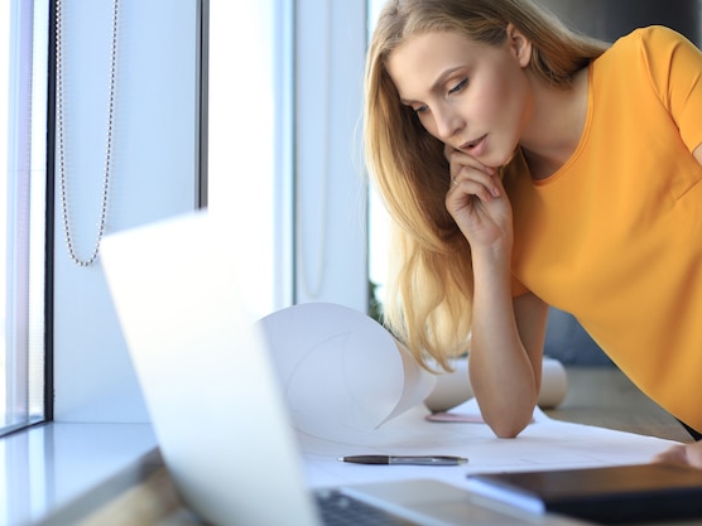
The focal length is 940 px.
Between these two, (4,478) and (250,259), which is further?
(250,259)

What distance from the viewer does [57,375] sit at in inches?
47.8

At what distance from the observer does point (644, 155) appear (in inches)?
55.5

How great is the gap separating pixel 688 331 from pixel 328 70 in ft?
6.69

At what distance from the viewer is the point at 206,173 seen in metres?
1.32

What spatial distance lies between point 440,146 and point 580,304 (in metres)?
0.37

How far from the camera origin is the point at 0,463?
864 mm

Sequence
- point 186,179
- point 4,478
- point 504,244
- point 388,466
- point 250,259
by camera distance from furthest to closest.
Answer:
point 250,259 > point 504,244 > point 186,179 > point 388,466 > point 4,478

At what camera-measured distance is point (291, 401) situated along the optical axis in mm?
1288

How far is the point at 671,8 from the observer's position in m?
4.23

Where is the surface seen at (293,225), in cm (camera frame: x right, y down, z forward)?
(-20, -13, 325)

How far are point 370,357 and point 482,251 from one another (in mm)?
341

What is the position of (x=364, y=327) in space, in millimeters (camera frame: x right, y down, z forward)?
(18, 89, 1306)

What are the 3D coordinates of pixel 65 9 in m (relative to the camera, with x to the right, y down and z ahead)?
(-0.37, -0.33, 1.23)

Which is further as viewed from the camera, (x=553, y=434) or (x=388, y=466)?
(x=553, y=434)

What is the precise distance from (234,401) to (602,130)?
1.05 m

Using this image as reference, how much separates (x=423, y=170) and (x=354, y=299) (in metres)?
1.67

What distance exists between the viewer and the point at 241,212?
7.87 feet

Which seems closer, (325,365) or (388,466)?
(388,466)

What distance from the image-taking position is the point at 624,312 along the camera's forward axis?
59.1 inches

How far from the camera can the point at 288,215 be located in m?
3.24

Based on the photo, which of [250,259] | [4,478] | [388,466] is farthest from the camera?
[250,259]

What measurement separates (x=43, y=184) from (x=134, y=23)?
26 cm
